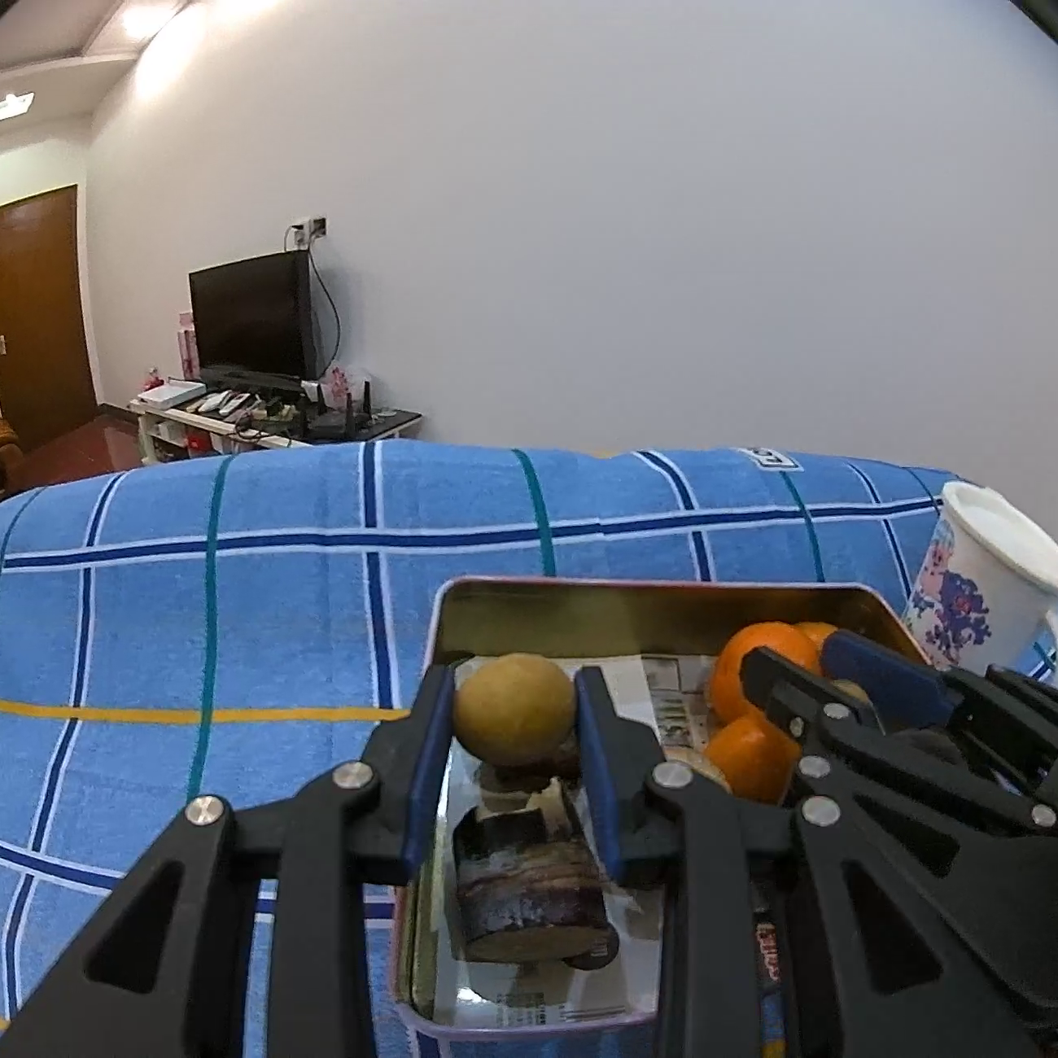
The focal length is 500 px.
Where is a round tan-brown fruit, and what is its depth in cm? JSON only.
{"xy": [516, 710], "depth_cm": 10.4}
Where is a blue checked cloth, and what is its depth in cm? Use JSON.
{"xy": [145, 637], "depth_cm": 18.0}
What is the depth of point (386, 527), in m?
0.219
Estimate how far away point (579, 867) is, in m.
0.106
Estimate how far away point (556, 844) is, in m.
0.110
